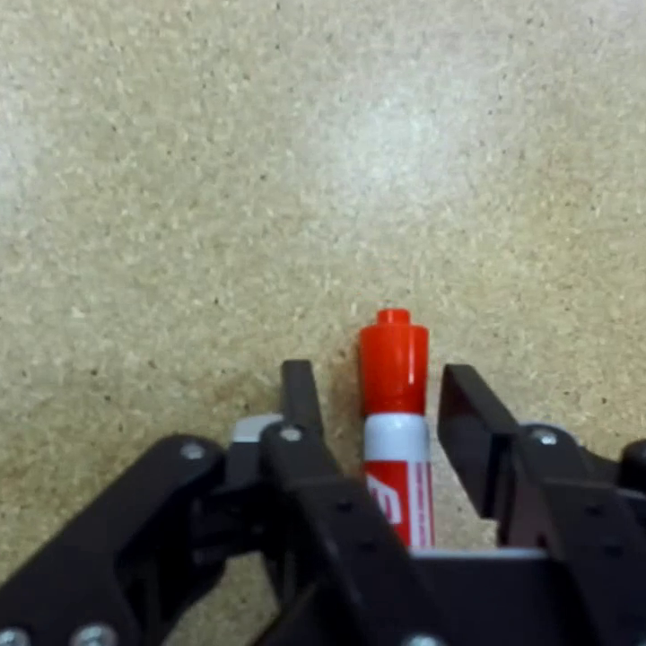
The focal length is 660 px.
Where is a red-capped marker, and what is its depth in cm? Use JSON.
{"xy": [394, 339], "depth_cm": 17.2}
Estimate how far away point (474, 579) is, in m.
0.092
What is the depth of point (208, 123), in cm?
18.7
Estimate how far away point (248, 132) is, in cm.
19.0
